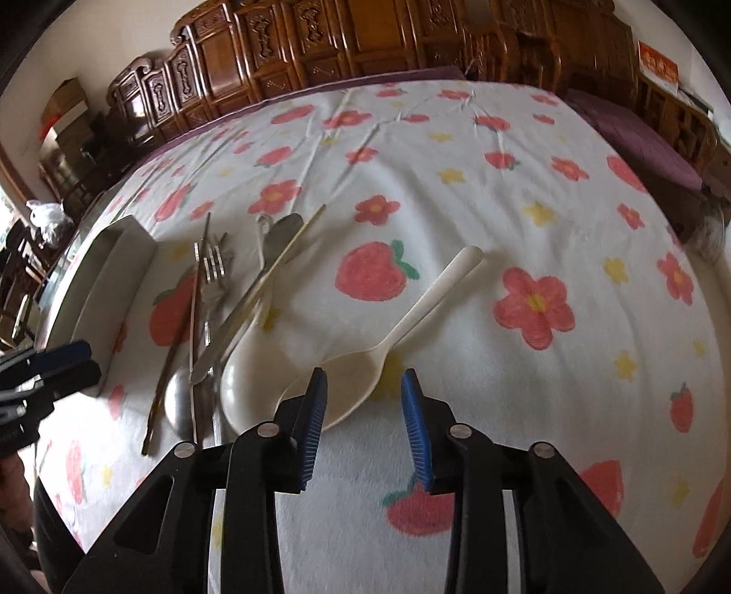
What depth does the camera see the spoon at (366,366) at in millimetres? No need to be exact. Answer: 148 millimeters.
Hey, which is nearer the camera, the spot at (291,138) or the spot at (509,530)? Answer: The spot at (509,530).
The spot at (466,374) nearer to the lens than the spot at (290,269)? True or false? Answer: True.
